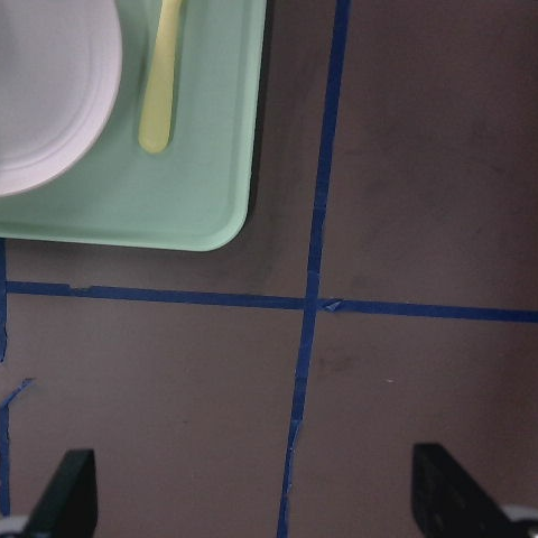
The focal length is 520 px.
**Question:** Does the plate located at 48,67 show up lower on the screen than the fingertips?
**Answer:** no

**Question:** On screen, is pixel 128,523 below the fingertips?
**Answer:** yes

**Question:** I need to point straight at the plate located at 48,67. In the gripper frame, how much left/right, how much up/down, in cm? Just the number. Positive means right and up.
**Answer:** [-12.8, 17.7]

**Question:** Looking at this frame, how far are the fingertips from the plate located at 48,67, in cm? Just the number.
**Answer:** 31.1

